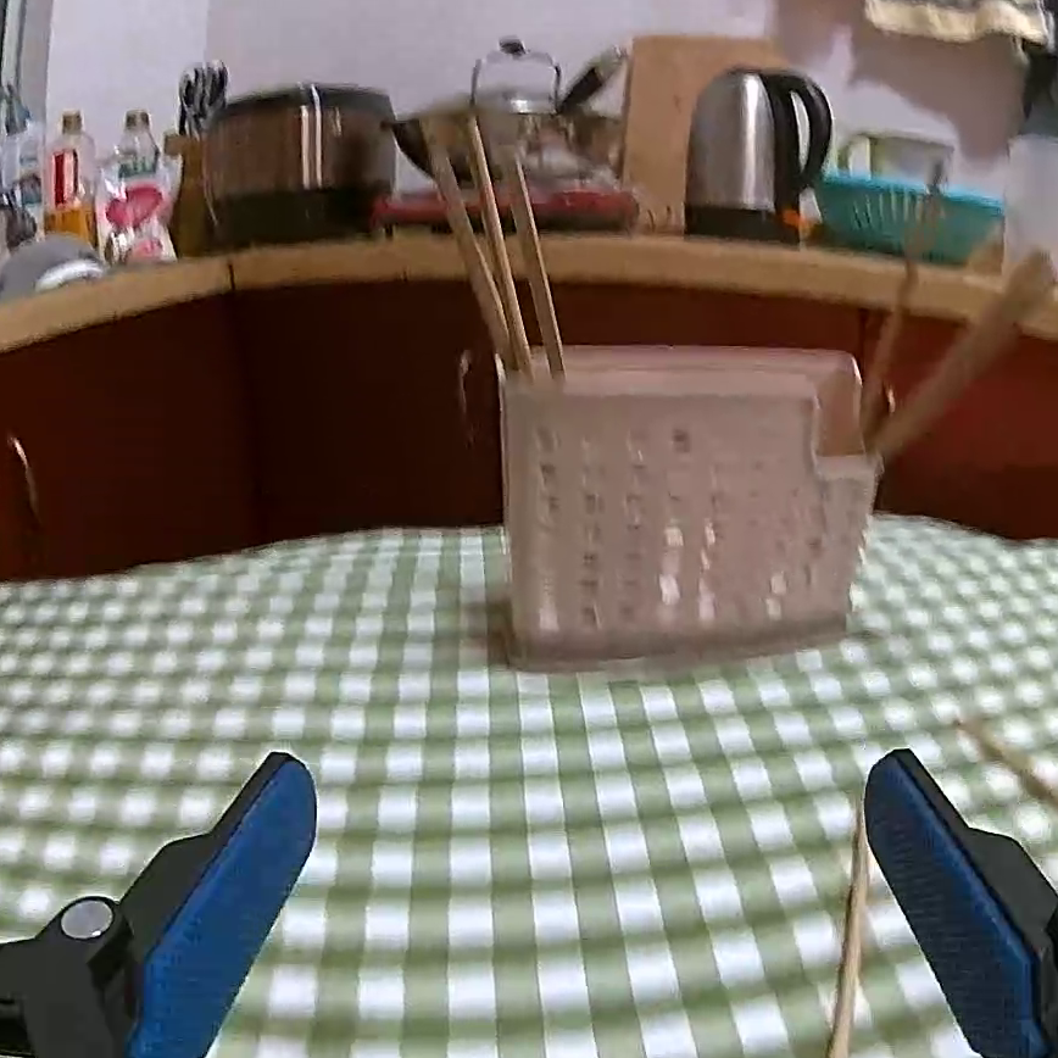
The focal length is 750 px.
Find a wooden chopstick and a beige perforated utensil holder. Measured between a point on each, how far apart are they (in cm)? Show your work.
Wooden chopstick: at (981, 734), depth: about 32.3 cm
Beige perforated utensil holder: at (690, 497), depth: about 33.3 cm
Offset in the image plane: about 18.2 cm
Depth offset = 33.3 - 32.3 = 1.0 cm
Total distance = sqrt(offset in the image plane^2 + depth offset^2) = sqrt(18.2^2 + 1.0^2) = 18.2 cm
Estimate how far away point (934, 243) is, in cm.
85.8
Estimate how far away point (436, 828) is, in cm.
27.3
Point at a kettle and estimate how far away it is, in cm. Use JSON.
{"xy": [751, 156], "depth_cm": 79.1}
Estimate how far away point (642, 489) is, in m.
0.33
